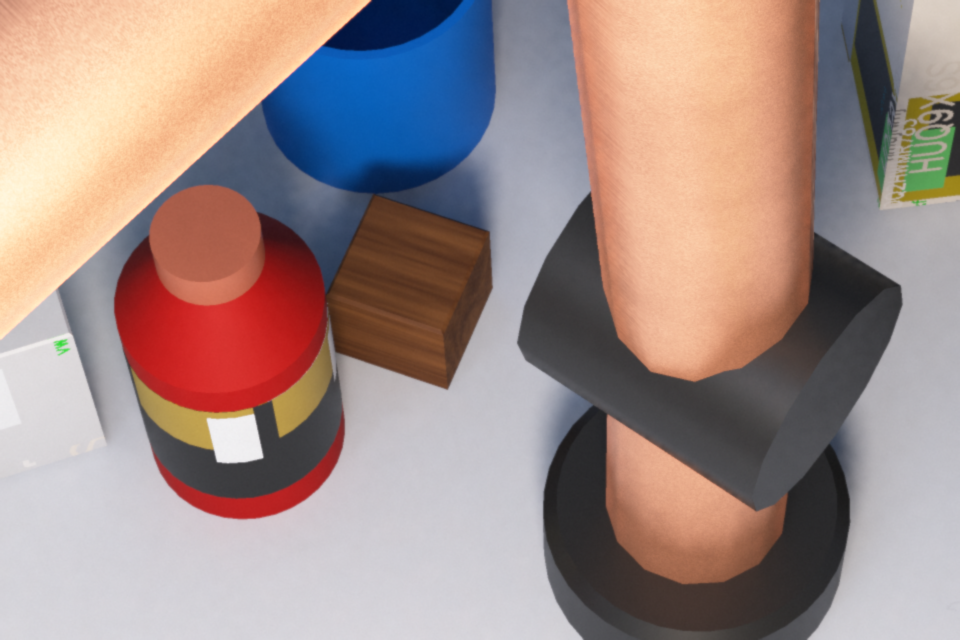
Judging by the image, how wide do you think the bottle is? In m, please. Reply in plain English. Somewhere near 0.057 m.
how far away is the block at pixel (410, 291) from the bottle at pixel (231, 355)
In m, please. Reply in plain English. Looks like 0.087 m.
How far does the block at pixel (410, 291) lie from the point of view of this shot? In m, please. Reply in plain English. Depth: 0.918 m.
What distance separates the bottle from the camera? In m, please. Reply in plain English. Approximately 0.847 m.
